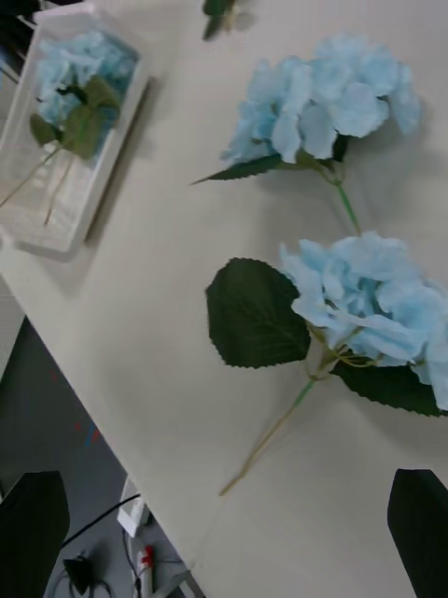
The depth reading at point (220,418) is 388 millimeters.
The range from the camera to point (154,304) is 491 millimeters.
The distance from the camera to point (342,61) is 253 millimeters.
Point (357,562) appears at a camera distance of 279 millimeters.
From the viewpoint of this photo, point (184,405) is 427 millimeters away.
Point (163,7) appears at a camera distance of 594 millimeters.
